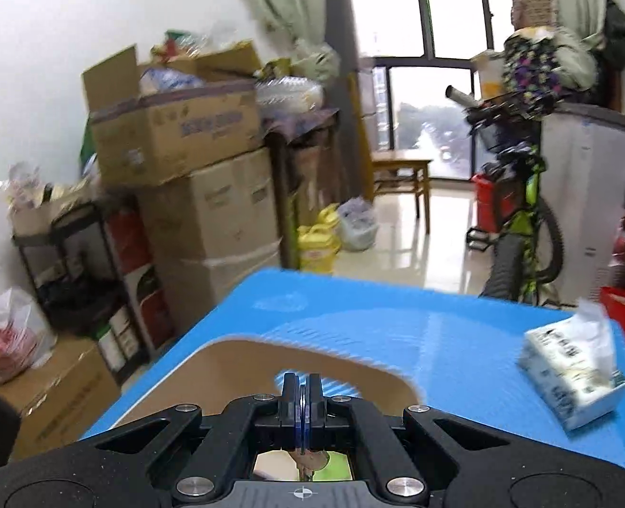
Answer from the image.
<question>Of the spot at pixel 97,131 and the spot at pixel 338,360, which lies nearer to the camera? Answer in a sentence.</question>
<answer>Pretty sure it's the spot at pixel 338,360.</answer>
<question>Estimate depth: the spot at pixel 234,191. Tell me briefly.</question>
<answer>Roughly 1.066 m.</answer>
<question>closest to cam between the spot at pixel 248,134 and the spot at pixel 110,415? Tell me briefly.</question>
<answer>Going with the spot at pixel 110,415.</answer>
<question>How do the spot at pixel 154,375 and the spot at pixel 2,357 compare, which is closer to the camera? Answer in a sentence.</question>
<answer>The closer one is the spot at pixel 154,375.</answer>
<question>The spot at pixel 154,375 from the spot at pixel 2,357, distance? Tell me briefly.</question>
<answer>approx 0.715 m</answer>
